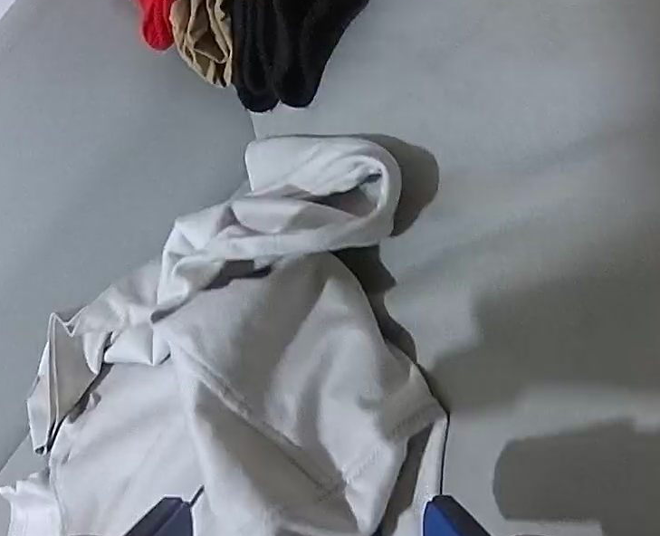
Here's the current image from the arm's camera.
The distance between the lens and the spot at column 460, row 149 is 0.26 m.
Along the camera's viewing axis, the spot at column 282, row 105 is 0.42 m out.
From where the picture was taken, the spot at column 444, row 139 is about 0.27 m away.
